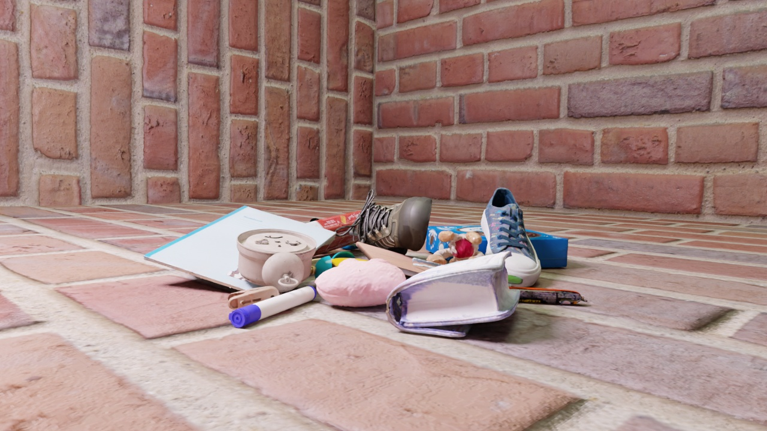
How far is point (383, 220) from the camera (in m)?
0.907
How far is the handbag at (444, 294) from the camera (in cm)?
61.0
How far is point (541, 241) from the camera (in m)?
1.044
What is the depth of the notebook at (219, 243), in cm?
83.3
